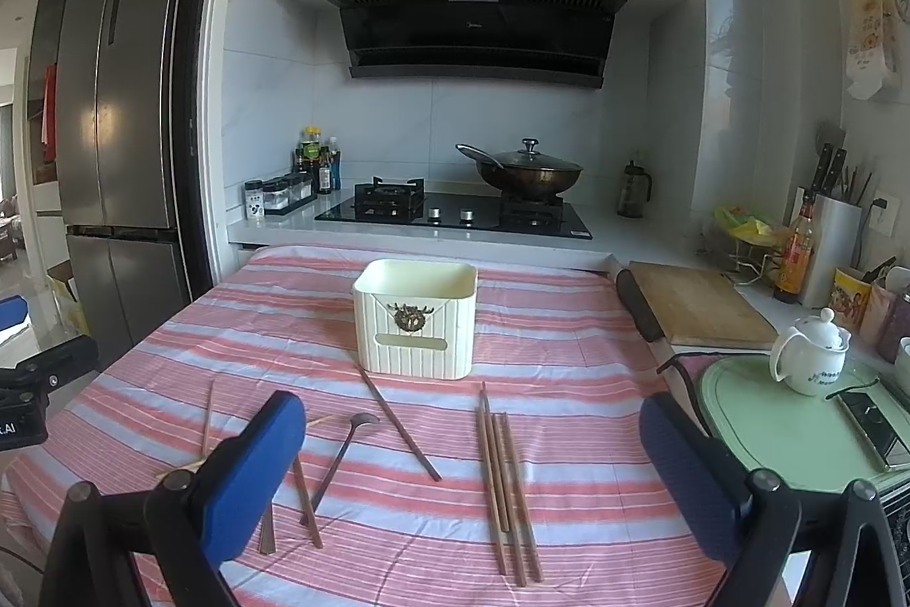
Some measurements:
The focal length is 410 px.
### How far is the wooden cutting board seen at (699,310) from where the picture was taken?
a) 61 cm b) 40 cm c) 138 cm d) 91 cm
a

### How far is the cream ribbed utensil box seen at (413,310) from where the picture was taken?
a) 51 cm b) 31 cm c) 19 cm d) 83 cm
a

### How far is the white teapot seen at (813,348) from where the picture was taken?
a) 36 cm b) 19 cm
a

### What's the cream ribbed utensil box seen at (413,310)'s width?
a) 16 cm b) 4 cm c) 8 cm d) 2 cm
a

### Any idea how far the wooden cutting board seen at (699,310) is from the white teapot seen at (813,348)?
a) 25 cm b) 37 cm
a

